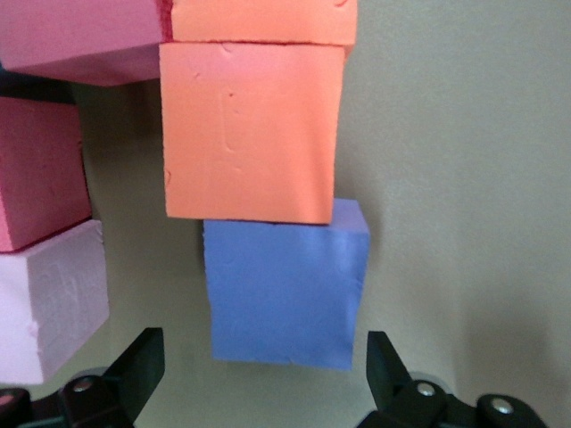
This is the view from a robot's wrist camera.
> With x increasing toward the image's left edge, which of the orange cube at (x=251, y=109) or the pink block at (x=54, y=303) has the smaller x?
the orange cube
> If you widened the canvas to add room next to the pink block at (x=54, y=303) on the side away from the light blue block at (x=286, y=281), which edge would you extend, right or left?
left
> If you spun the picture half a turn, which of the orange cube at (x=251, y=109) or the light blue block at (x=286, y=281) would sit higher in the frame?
the light blue block
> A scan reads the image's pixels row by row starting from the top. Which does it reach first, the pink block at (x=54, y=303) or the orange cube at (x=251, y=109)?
the orange cube
